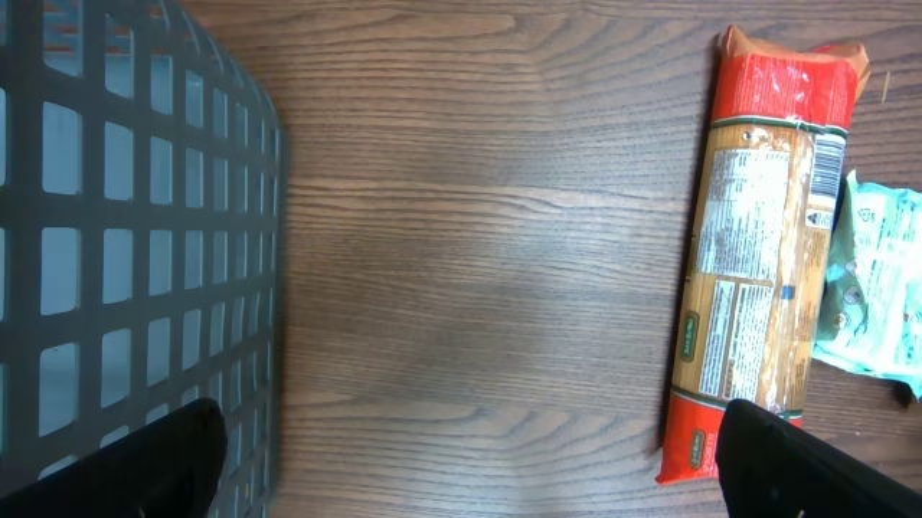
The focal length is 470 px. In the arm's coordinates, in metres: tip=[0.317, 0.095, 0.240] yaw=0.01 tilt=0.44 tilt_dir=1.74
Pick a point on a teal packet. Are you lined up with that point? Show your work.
Teal packet: pixel (869, 328)
Going straight down, the gripper lands at: (486, 301)
Offset right in the image ≈ 0.242 m
Offset up in the image ≈ -0.010 m
Image right, in the arm's axes = (cos(yaw), sin(yaw)) = (cos(0.01), sin(0.01)) = (1.000, 0.010)
Image up, in the arm's axes = (-sin(yaw), cos(yaw)) = (-0.010, 1.000)
Move = offset right · image right + offset up · image up = 0.242 · (1.000, 0.010) + (-0.010) · (-0.010, 1.000) = (0.242, -0.008) m
New position = tip + move = (0.317, 0.095) + (0.242, -0.008) = (0.559, 0.087) m
Length of the move = √(0.242² + (-0.008)²) = 0.242 m
Lined up (within 0.02 m)? 0.242 ≥ 0.02, so no
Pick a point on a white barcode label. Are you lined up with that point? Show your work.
White barcode label: pixel (830, 143)
Going straight down, the gripper lands at: (486, 301)
Offset right in the image ≈ 0.214 m
Offset up in the image ≈ 0.106 m
Image right, in the arm's axes = (cos(yaw), sin(yaw)) = (cos(0.01), sin(0.01)) = (1.000, 0.010)
Image up, in the arm's axes = (-sin(yaw), cos(yaw)) = (-0.010, 1.000)
Move = offset right · image right + offset up · image up = 0.214 · (1.000, 0.010) + 0.106 · (-0.010, 1.000) = (0.213, 0.108) m
New position = tip + move = (0.317, 0.095) + (0.213, 0.108) = (0.530, 0.203) m
Length of the move = √(0.213² + 0.108²) = 0.239 m
Lined up (within 0.02 m)? 0.239 ≥ 0.02, so no
